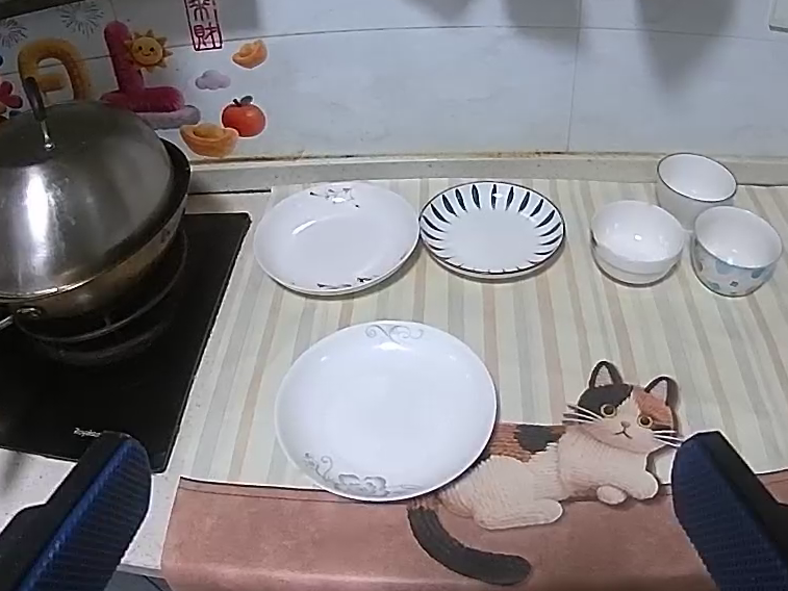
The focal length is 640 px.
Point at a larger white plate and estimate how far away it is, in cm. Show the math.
Pixel: (383, 409)
Endpoints: (275, 411), (496, 411)
Size in pixels = 496 − 275 = 221 px
True size ≈ 21.3 cm
Depth = focal length × true size ÷ size in pixels = 640 × 21.3 ÷ 221 = 61.7 cm
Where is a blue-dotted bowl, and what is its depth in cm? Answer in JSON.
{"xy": [736, 245], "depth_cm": 69.2}
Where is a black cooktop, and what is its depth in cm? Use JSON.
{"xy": [30, 405], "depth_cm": 61.6}
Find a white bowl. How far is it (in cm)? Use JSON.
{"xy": [638, 240], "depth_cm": 73.8}
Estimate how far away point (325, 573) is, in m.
0.49
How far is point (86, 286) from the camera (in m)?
0.57
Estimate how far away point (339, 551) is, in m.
0.50
